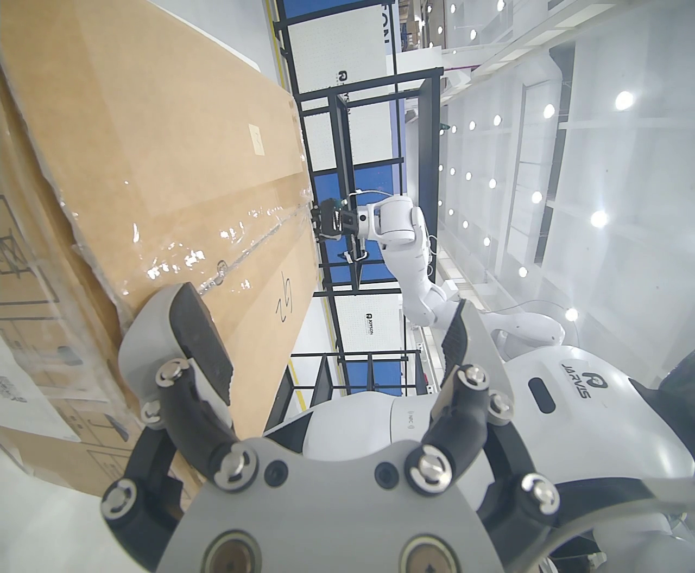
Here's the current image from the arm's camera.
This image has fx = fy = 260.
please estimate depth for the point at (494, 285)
Its depth is about 4.707 meters.
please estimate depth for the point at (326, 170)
Its depth is about 2.981 meters.
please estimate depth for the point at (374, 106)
Its depth is about 2.638 meters.
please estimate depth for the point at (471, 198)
Its depth is about 5.243 meters.
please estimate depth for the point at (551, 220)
Its depth is about 3.754 meters.
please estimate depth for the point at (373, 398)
Its depth is about 0.583 meters.
